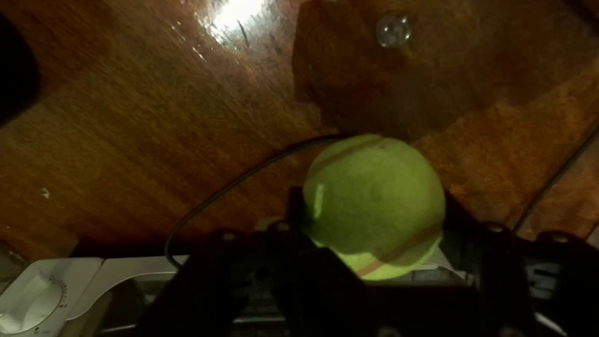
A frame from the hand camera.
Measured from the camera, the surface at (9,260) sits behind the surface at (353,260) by 0.163m.
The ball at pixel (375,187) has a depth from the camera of 0.127m.
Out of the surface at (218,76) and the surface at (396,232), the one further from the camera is the surface at (218,76).
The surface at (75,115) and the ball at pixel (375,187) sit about 0.200m from each other.
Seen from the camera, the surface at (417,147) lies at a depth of 0.230m.
